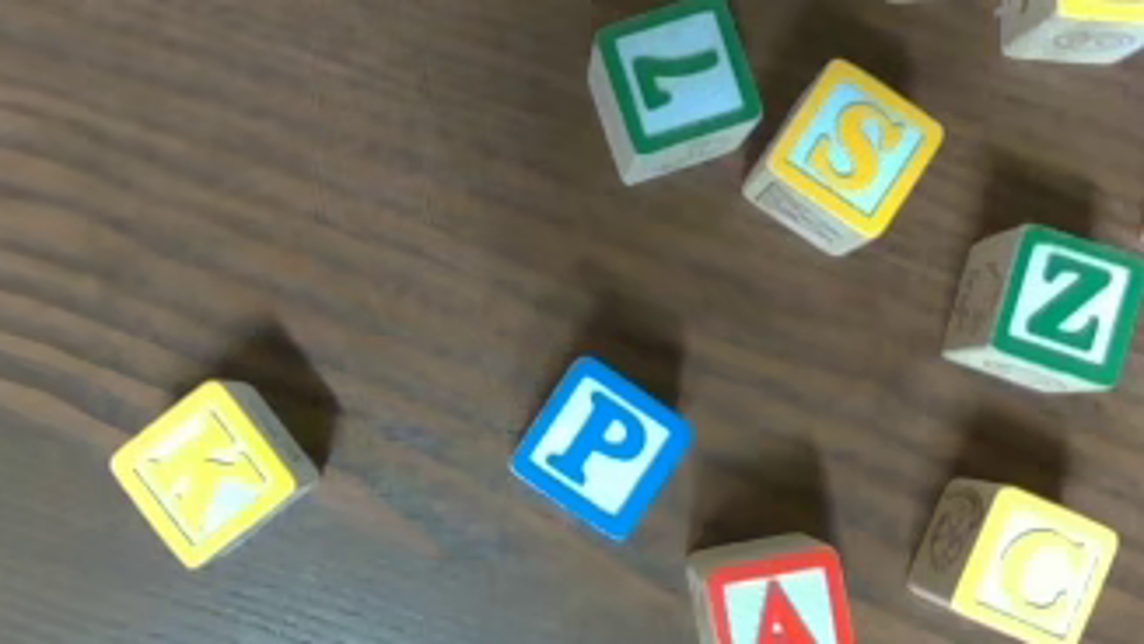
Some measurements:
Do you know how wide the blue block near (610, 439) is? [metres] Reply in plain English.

Width-wise, the blue block near (610, 439) comes in at 0.030 m.

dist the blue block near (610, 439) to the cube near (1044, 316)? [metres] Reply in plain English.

Measured in 3D, the distance from the blue block near (610, 439) to the cube near (1044, 316) is 0.099 m.

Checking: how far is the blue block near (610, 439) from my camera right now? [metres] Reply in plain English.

The depth of the blue block near (610, 439) is 0.245 m.

